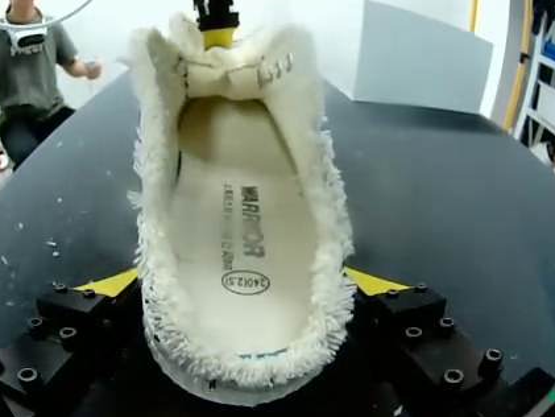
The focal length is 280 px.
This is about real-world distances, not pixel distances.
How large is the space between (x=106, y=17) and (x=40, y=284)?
5.591ft

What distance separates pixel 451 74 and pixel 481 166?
0.203 meters

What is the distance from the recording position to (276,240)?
0.117 m

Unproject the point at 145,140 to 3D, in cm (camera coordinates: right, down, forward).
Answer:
(-4.7, -2.4, 9.0)

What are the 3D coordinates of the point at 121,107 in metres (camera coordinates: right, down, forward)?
(-0.191, -0.122, 0.290)

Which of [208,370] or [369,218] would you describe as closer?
[208,370]

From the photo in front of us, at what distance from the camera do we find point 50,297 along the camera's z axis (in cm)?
6.0

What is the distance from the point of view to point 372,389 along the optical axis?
3.52 inches

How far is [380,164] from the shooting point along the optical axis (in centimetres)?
22.3

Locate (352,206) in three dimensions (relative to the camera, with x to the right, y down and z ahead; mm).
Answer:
(49, -1, 178)

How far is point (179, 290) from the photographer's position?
0.257 ft

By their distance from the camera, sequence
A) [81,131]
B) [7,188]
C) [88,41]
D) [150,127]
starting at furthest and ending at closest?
[88,41]
[81,131]
[7,188]
[150,127]

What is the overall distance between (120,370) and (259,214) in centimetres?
9.2

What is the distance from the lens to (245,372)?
6.9 centimetres

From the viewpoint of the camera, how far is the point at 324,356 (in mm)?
73

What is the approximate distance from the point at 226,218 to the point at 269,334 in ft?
0.190

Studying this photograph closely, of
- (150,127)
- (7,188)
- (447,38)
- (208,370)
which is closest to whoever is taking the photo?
(208,370)

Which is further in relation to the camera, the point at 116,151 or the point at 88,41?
the point at 88,41

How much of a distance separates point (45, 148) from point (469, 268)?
36.9 centimetres

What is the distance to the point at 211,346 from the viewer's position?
7.2 centimetres

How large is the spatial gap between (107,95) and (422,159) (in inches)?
16.36

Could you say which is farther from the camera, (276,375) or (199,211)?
(199,211)

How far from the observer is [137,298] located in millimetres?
88
